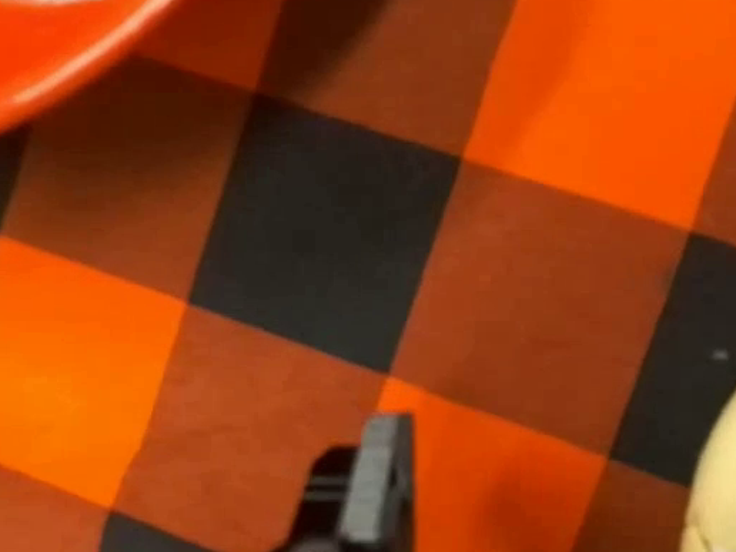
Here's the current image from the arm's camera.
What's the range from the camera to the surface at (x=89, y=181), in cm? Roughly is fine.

21 centimetres

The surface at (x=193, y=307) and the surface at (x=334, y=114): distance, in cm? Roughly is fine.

5 centimetres

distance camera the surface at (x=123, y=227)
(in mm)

211 millimetres

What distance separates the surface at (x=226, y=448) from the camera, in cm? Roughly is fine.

20 centimetres

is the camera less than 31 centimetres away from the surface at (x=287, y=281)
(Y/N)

Y

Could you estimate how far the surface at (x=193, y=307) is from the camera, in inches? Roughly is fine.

8 inches

